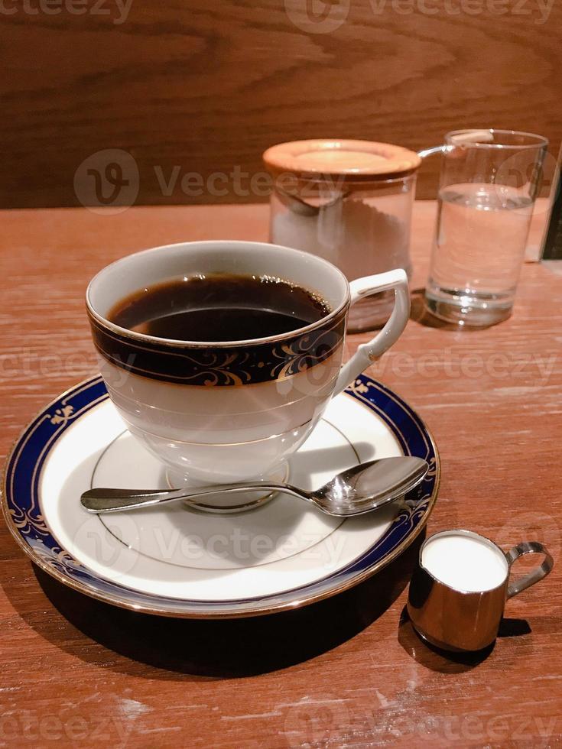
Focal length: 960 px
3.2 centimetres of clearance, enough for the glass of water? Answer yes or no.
No
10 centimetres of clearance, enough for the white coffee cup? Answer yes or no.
Yes
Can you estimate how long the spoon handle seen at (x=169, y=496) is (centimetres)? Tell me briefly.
Best guess, 8.2 centimetres.
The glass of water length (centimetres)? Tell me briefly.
Maybe 10.4 centimetres.
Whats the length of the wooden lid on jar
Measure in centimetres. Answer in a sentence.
It's about 8.0 centimetres long.
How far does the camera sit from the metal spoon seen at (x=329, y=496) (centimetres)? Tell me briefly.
Roughly 36.0 centimetres from the viewpoint.
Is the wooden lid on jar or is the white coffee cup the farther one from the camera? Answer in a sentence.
I'd go with the wooden lid on jar.
